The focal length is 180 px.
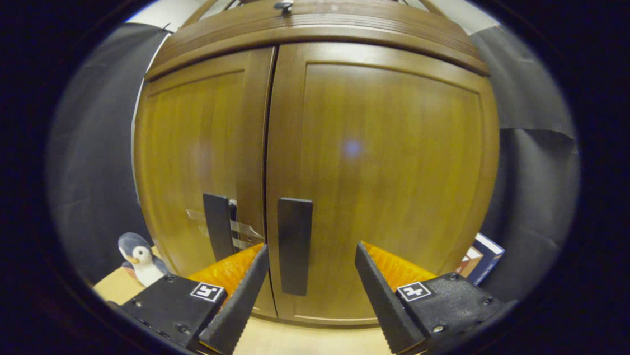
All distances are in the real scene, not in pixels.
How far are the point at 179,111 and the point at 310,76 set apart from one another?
0.595ft

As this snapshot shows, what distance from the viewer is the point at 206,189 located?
196 mm

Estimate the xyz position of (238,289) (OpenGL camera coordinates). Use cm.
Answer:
(-4.4, -7.4, -7.7)

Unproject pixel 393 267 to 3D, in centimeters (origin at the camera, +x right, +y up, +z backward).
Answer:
(5.5, -7.1, -10.1)

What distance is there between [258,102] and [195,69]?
0.130 meters

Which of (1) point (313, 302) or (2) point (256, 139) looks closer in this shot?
(2) point (256, 139)

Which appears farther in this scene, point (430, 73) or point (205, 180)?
point (205, 180)

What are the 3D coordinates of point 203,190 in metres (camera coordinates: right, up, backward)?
(-0.143, -0.019, -0.196)

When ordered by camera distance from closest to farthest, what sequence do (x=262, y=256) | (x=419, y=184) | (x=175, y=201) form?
(x=262, y=256) → (x=419, y=184) → (x=175, y=201)

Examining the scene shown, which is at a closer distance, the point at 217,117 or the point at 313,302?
the point at 217,117

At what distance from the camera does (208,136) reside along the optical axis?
180 mm

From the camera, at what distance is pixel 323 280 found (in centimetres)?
20.7

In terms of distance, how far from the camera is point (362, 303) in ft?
0.706

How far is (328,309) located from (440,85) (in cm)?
40.1

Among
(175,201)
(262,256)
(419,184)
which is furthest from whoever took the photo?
(175,201)

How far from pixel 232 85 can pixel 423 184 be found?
0.805 feet

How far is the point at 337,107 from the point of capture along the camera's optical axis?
15.8cm

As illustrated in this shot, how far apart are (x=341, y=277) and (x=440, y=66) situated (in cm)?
32.3

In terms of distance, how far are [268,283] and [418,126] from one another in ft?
1.010

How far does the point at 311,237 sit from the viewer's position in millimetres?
192

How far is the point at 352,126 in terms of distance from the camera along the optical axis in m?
0.160

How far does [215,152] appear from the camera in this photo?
0.184 meters

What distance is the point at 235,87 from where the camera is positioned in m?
0.165
